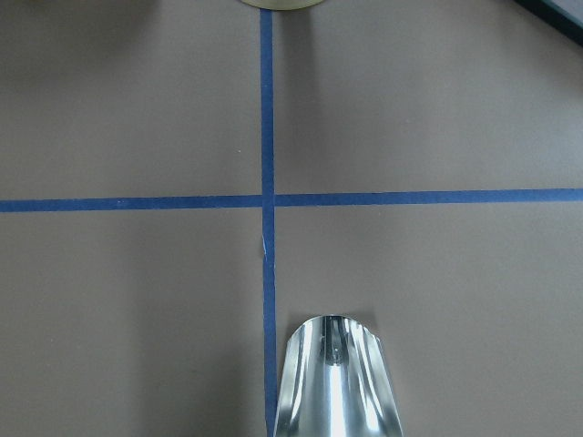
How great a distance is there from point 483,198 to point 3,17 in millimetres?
429

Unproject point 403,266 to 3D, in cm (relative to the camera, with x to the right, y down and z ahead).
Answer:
(9.0, 4.0, 34.4)

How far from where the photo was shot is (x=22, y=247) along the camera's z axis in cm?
35.0

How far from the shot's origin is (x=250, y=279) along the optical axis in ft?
1.14

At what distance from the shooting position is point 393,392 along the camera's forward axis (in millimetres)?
343

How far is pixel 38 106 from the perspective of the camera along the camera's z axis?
352mm

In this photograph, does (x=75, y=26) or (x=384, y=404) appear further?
(x=75, y=26)

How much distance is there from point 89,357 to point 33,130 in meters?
0.20

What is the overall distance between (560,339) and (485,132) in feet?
0.59

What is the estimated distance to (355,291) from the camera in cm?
34.4

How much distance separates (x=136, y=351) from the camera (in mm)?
347

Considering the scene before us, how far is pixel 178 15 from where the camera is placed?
0.35 metres

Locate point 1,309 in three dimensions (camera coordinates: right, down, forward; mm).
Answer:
(-243, 78, 350)

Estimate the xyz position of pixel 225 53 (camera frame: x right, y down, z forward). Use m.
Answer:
(-0.056, -0.136, 0.350)

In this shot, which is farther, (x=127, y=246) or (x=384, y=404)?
(x=127, y=246)

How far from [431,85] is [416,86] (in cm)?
1.2

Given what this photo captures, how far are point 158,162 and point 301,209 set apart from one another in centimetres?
12.5

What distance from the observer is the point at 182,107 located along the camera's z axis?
35.0 centimetres

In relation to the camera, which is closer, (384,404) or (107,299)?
(384,404)

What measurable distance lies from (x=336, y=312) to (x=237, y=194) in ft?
0.42

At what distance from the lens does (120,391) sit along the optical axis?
1.138 feet
